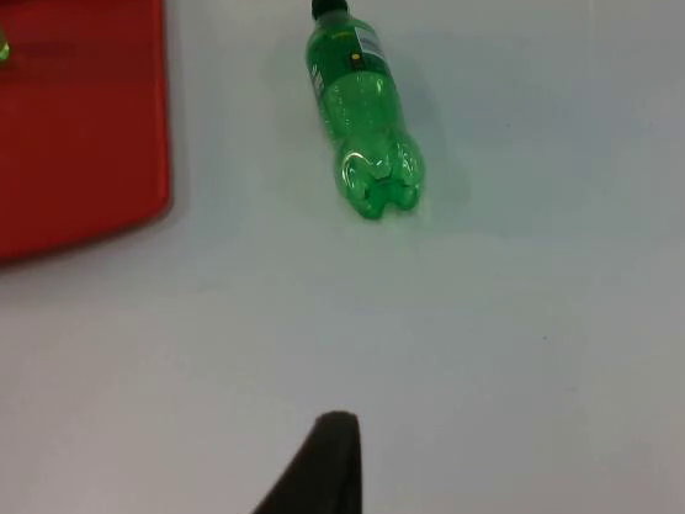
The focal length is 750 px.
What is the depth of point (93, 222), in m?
0.522
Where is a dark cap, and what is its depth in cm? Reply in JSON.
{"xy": [327, 1], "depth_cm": 63.6}
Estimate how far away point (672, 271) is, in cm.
47.9
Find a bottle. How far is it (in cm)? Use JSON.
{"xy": [378, 168], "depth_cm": 48.7}
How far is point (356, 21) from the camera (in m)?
0.589
